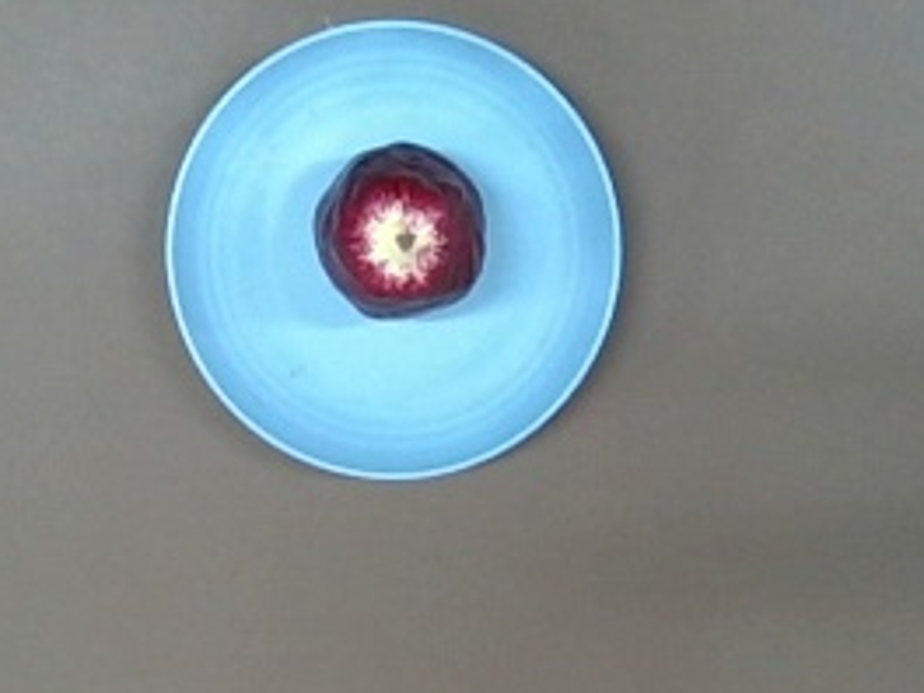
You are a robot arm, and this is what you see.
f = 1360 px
- Suppose a life-size photo of the dark red apple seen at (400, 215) is scaled to the real-world size of the blue plate seen at (411, 393). Does it get reduced? Return JSON.
- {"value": "no"}
- For the sentence 'the blue plate seen at (411, 393) is ___ than the dark red apple', which word would give a wrong statement, smaller or bigger? Return JSON.
- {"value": "smaller"}
